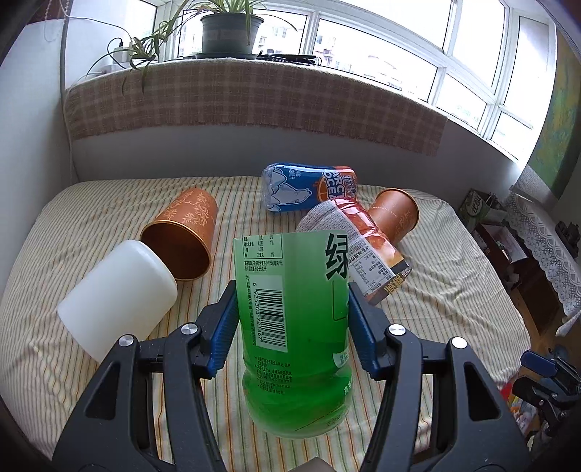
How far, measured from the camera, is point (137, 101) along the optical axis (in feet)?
0.992

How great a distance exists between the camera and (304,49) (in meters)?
0.841

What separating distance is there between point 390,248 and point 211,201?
0.614ft

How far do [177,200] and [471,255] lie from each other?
0.462m

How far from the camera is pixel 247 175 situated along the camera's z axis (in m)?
0.462

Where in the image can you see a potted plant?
(232,28)

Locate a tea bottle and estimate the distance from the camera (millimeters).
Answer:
(294, 326), 88 millimeters

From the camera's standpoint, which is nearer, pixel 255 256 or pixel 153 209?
pixel 255 256

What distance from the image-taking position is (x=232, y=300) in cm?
10.0

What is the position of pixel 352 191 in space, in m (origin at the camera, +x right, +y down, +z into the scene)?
(0.083, -0.053, 0.297)

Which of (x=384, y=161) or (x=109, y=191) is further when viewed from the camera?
(x=384, y=161)

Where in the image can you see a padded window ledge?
(254, 97)

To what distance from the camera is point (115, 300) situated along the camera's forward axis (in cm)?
11.3

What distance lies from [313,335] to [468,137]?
0.711 metres

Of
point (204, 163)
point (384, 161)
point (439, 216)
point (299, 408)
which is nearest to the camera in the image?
point (299, 408)

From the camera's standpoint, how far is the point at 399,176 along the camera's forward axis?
52.7 cm

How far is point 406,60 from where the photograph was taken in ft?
2.974

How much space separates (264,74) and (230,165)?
198mm

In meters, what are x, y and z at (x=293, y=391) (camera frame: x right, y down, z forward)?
(0.001, 0.075, 0.084)

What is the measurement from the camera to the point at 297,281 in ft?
0.288
